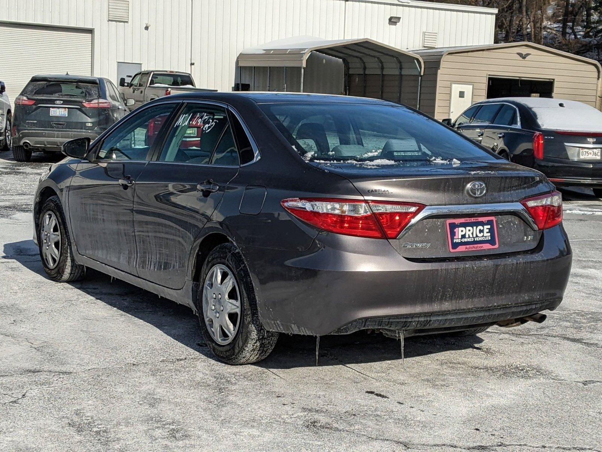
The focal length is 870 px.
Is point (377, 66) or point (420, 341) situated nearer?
point (420, 341)

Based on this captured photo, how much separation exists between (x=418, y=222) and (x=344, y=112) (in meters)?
1.22

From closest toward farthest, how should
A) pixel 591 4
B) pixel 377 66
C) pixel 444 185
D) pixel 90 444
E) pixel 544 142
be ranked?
pixel 90 444 → pixel 444 185 → pixel 544 142 → pixel 377 66 → pixel 591 4

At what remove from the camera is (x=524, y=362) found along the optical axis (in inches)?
195

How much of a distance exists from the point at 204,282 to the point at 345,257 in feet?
3.54

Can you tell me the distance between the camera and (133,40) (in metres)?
30.3

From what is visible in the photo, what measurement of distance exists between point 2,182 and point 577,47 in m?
48.1

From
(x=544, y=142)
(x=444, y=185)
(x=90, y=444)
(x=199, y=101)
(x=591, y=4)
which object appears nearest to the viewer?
(x=90, y=444)

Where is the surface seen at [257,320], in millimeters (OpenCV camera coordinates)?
(-224, 491, 4523)

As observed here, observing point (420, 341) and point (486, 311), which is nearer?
point (486, 311)

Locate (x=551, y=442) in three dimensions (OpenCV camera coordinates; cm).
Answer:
(107, 93, 373)

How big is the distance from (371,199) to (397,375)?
1.08 m

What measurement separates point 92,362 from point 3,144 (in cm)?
1567

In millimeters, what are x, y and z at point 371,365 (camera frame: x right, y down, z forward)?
(387, 771, 4809)

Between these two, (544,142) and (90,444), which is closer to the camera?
(90,444)

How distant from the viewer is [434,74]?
27.9m

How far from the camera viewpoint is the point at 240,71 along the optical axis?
3253cm

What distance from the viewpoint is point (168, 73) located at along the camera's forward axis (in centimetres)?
2578

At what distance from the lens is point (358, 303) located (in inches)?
162

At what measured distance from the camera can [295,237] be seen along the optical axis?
13.8ft

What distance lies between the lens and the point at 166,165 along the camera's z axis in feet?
17.5

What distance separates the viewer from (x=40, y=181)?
6.94m

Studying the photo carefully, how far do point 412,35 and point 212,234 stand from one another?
31937 millimetres
